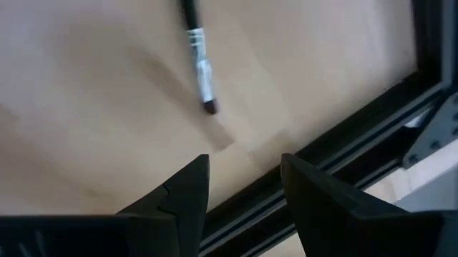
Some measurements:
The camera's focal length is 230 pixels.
**how far forward along the approach axis is the silver ferrule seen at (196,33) relative to the finger tips**
About 35mm.

**To line the hand up with the silver ferrule, how far left or right, and how far up or down?**
Adjust 27mm to the left and 59mm up.

